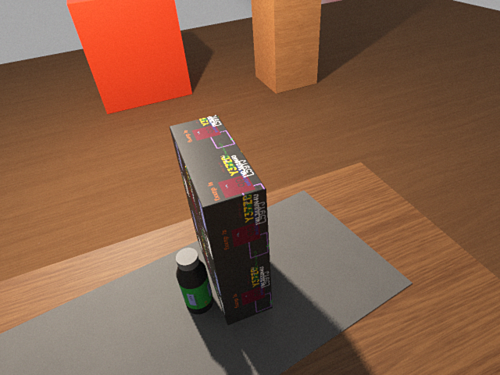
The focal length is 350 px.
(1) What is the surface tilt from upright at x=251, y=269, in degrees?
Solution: 0 deg
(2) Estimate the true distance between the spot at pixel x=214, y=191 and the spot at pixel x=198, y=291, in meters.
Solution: 0.19 metres
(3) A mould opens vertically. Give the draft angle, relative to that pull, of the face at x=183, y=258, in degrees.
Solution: 90 deg
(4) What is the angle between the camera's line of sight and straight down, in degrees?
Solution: 50 deg
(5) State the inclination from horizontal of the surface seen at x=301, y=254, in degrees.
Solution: 0 deg
